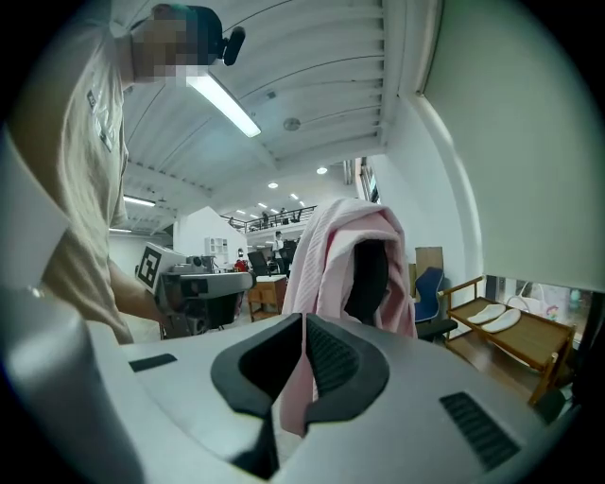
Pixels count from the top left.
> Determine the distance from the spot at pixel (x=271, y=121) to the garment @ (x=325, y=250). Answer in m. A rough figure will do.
2.2 m.
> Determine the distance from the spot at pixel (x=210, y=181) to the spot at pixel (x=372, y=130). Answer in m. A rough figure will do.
3.4 m.
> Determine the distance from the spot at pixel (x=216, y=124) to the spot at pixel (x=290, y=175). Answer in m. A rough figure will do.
1.5 m.
